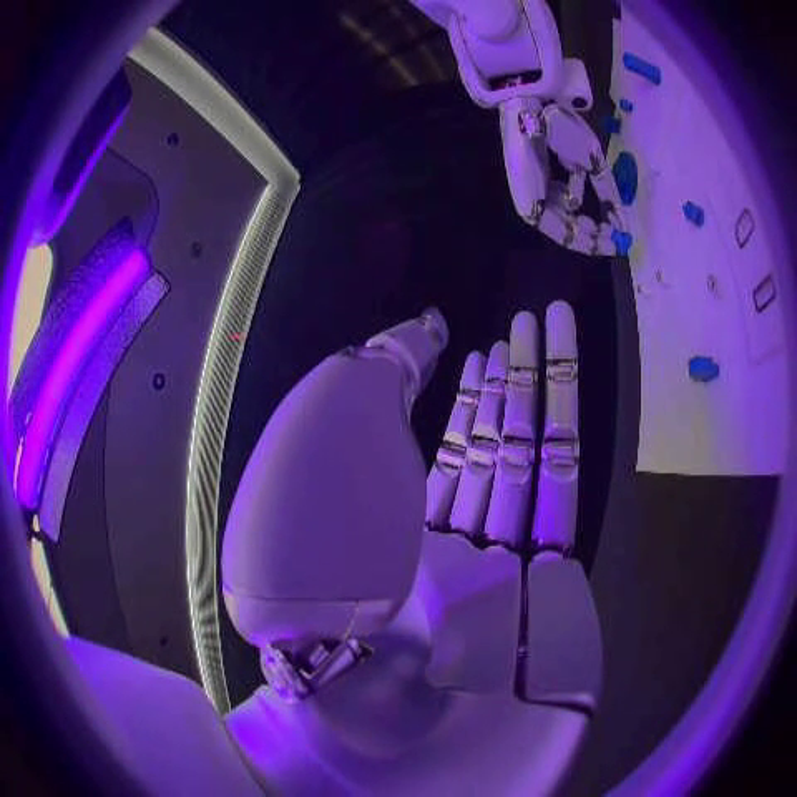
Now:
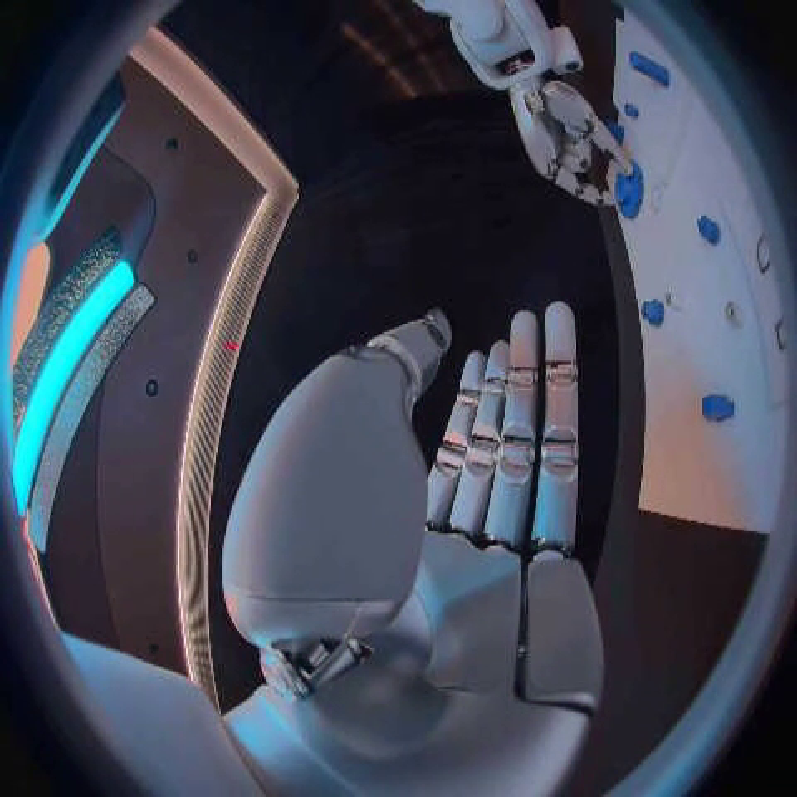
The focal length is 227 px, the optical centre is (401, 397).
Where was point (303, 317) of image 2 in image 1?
[307, 308]
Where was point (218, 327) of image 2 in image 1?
[222, 321]
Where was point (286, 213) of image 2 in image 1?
[288, 204]
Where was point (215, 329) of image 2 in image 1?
[219, 323]
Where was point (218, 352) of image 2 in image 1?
[223, 346]
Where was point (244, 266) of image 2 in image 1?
[247, 259]
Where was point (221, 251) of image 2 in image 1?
[223, 245]
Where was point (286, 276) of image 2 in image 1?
[289, 268]
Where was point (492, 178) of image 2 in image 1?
[493, 167]
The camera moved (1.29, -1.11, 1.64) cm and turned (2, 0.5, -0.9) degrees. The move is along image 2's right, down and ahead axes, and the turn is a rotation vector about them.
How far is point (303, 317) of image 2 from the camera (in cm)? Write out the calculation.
In image 1: (307, 308)
Lens distortion: too large to triangulate
Depth by eye: about 93.6 cm
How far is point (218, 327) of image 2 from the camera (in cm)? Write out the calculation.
In image 1: (222, 321)
Lens distortion: too large to triangulate
Depth by eye: about 108.2 cm
